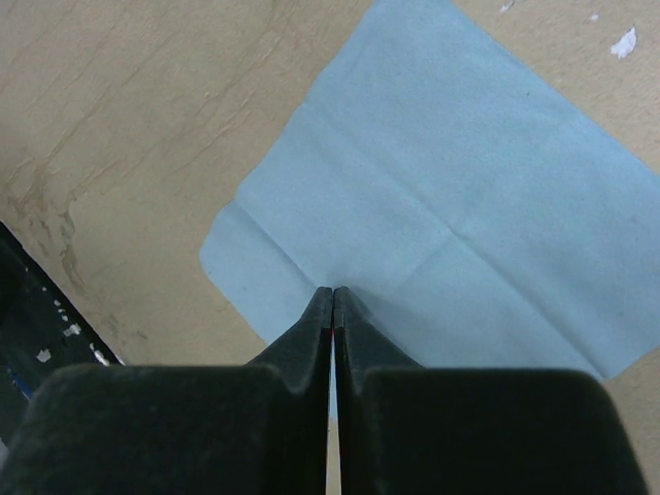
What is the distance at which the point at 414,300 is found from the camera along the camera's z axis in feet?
0.474

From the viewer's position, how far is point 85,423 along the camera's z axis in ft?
0.105

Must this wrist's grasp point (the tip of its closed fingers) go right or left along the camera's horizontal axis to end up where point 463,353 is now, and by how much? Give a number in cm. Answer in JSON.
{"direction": "right", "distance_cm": 4.6}

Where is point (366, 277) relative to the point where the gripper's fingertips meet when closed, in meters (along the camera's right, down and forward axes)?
(0.012, -0.007, -0.001)

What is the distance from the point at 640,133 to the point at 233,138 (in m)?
0.134

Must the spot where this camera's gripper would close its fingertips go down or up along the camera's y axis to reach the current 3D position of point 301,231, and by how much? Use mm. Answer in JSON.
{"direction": "up", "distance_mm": 24}

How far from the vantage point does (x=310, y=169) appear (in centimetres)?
14.8

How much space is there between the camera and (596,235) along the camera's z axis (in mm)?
120

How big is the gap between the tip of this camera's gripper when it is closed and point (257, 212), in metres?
0.045

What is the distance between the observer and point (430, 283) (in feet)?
0.462

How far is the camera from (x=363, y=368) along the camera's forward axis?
0.258ft

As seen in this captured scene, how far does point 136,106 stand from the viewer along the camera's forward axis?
0.171m

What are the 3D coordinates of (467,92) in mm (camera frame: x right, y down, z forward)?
(41, -50, 125)

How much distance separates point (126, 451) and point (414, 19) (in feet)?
0.448

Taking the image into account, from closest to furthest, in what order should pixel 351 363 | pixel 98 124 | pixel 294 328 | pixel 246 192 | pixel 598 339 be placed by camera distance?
1. pixel 351 363
2. pixel 294 328
3. pixel 598 339
4. pixel 246 192
5. pixel 98 124

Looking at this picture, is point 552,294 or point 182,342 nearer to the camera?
point 552,294

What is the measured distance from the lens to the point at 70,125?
186mm

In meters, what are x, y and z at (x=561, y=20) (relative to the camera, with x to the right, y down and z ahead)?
(0.064, -0.066, 0.113)

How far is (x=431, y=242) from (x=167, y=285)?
0.394 feet

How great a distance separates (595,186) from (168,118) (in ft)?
0.517

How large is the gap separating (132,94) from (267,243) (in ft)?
0.288

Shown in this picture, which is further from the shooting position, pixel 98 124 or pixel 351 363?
pixel 98 124

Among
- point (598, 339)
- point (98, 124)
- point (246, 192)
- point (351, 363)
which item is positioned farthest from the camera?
point (98, 124)

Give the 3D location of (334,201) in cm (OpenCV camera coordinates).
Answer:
(-0.1, -1.9, 14.7)

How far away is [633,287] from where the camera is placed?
0.119 metres

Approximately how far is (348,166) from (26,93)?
0.168m
